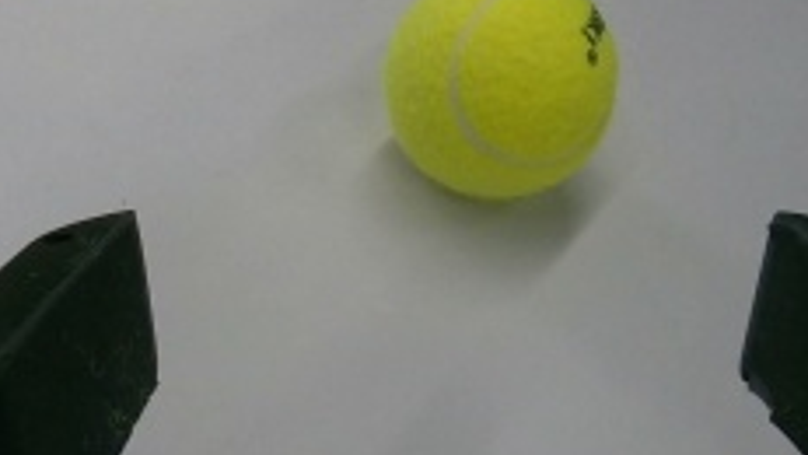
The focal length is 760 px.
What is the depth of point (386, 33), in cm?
28.4
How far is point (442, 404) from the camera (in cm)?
19.6
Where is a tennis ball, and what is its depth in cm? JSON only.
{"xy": [501, 54], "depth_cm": 19.1}
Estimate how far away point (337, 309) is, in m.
0.208
